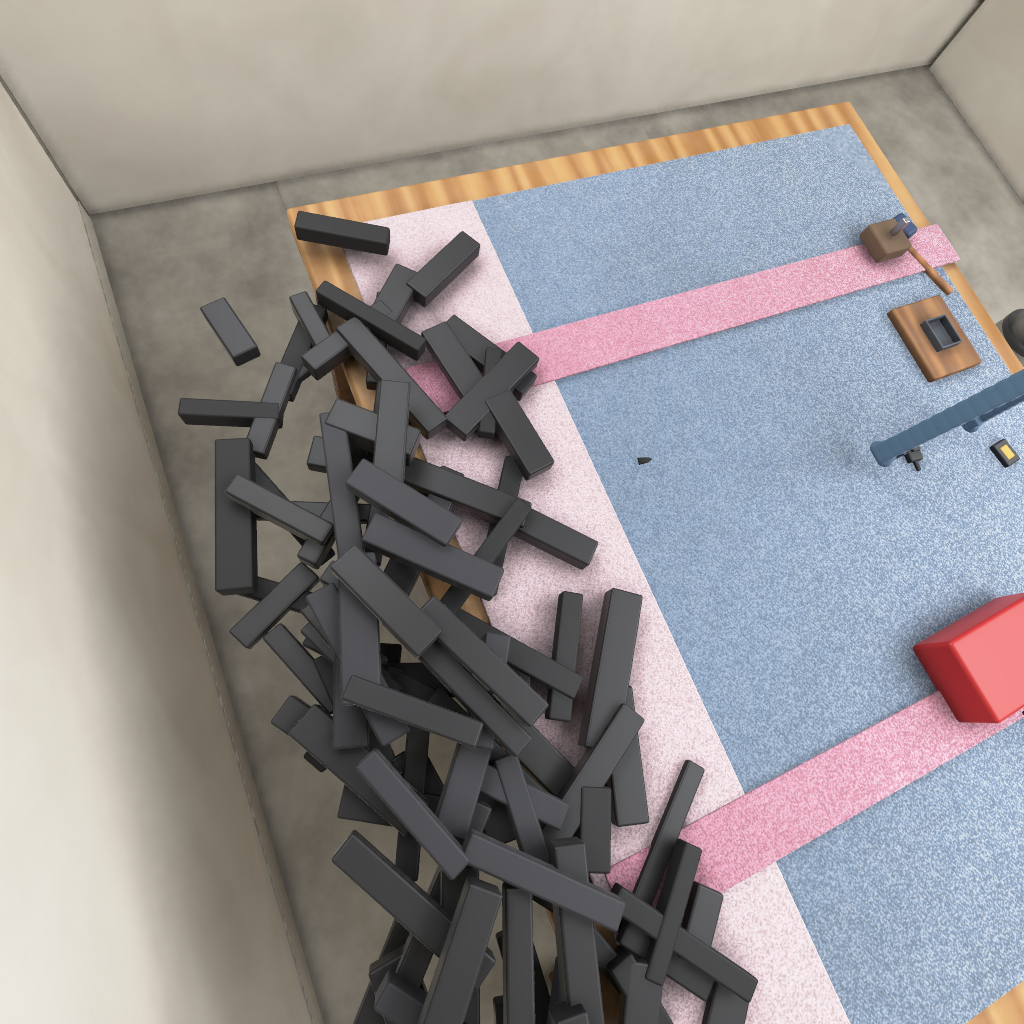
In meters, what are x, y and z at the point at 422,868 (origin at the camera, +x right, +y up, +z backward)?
(-0.214, -0.854, -1.492)

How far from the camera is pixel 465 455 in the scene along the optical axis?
1.042 metres

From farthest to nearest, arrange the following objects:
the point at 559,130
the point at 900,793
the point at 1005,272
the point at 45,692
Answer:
the point at 1005,272, the point at 559,130, the point at 900,793, the point at 45,692

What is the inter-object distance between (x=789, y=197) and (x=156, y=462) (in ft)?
5.397

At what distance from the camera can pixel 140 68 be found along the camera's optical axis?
5.069 feet

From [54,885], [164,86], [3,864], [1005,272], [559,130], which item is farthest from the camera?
[1005,272]

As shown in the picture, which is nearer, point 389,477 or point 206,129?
point 389,477

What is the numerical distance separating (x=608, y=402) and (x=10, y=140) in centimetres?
142.9

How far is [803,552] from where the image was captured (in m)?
1.096

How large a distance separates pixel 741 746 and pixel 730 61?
2.436 meters

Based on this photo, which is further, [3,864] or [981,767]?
[981,767]

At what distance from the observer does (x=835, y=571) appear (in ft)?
3.592

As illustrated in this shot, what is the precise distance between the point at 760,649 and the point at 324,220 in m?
1.031

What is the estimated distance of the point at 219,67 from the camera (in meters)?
1.614

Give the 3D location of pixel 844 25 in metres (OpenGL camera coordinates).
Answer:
(1.244, 1.819, -2.329)

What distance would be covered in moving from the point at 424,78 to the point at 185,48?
653mm

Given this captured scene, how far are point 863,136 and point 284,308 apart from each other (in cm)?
158.4

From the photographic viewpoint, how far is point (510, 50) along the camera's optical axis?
189.1 centimetres

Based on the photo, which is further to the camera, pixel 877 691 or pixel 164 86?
pixel 164 86

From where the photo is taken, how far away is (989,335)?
1.332m

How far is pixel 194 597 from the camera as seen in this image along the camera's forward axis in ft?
5.021

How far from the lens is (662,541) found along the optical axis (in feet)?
3.468

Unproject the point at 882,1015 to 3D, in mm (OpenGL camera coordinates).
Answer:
(532, -722, -893)
